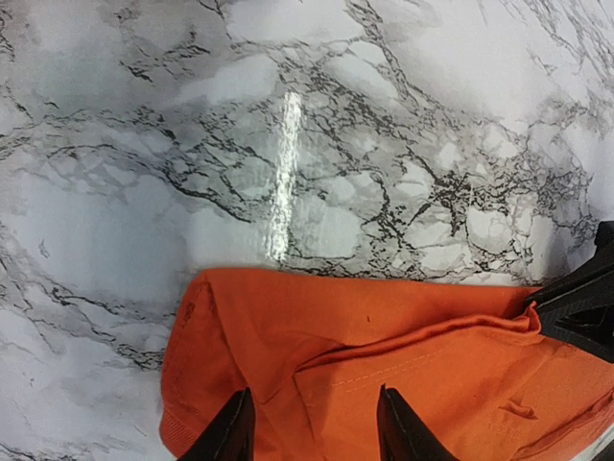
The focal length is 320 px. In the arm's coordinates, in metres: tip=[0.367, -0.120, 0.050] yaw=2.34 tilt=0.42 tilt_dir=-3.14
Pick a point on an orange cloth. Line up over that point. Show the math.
Orange cloth: pixel (502, 391)
Where the gripper would land: (293, 362)
Error right in the picture: about 0.128 m
Error up in the picture: about -0.053 m
Picture right, in the arm's axes = (cos(yaw), sin(yaw)) = (cos(2.34), sin(2.34)) = (-0.696, 0.718)
Picture up, in the arm's axes = (-sin(yaw), cos(yaw)) = (-0.718, -0.696)
Move = error right * picture right + error up * picture up = 0.128 * (-0.696, 0.718) + (-0.053) * (-0.718, -0.696) = (-0.051, 0.129) m
New position = tip + move = (0.367, -0.120) + (-0.051, 0.129) = (0.316, 0.009) m
Length of the move = sqrt((-0.051)^2 + 0.129^2) = 0.139 m
Lined up already (within 0.02 m)? 0.139 >= 0.02, so no
